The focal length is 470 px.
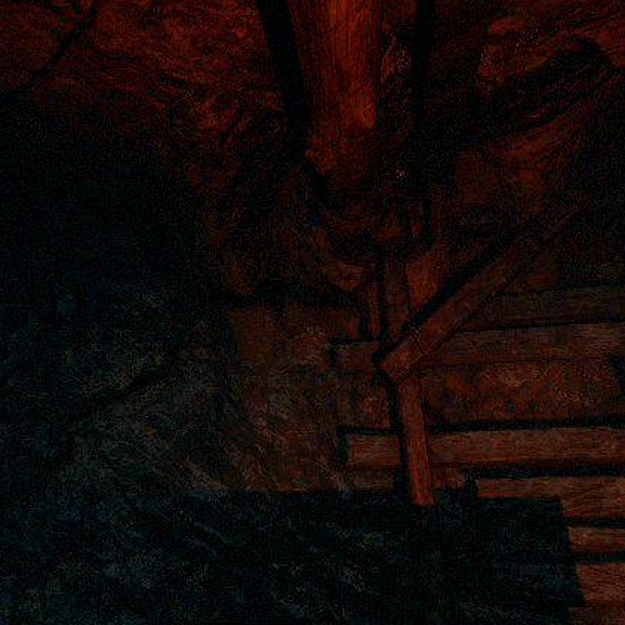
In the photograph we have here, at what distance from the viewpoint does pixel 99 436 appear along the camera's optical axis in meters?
4.15

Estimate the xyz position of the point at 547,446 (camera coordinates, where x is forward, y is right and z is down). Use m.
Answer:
(3.29, 1.53, 0.89)

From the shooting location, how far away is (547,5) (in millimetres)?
2696

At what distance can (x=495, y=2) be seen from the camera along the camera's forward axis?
2699mm

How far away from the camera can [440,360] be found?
3578mm

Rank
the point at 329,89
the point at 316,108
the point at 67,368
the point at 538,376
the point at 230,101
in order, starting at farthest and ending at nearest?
the point at 67,368 > the point at 538,376 > the point at 230,101 > the point at 316,108 > the point at 329,89

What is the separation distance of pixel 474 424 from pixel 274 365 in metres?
1.63

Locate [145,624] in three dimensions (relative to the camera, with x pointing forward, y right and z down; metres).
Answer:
(3.73, -1.37, 2.55)

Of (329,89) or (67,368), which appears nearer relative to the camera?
(329,89)

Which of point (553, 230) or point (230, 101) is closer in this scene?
point (230, 101)

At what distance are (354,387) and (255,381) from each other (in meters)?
0.84

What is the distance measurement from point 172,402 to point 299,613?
200 centimetres

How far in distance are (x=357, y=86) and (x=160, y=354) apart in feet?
10.1

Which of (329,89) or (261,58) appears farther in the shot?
(261,58)

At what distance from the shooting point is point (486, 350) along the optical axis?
11.7 ft

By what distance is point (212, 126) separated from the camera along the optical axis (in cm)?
320

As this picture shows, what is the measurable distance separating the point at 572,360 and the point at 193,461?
3.17m

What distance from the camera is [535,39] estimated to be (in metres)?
2.85

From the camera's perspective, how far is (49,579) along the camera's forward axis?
12.5 feet

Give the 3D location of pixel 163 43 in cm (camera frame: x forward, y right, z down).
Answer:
(272, -88, -157)

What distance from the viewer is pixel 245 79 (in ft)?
10.0

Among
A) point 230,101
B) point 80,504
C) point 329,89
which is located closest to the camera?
point 329,89

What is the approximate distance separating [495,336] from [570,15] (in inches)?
78.1
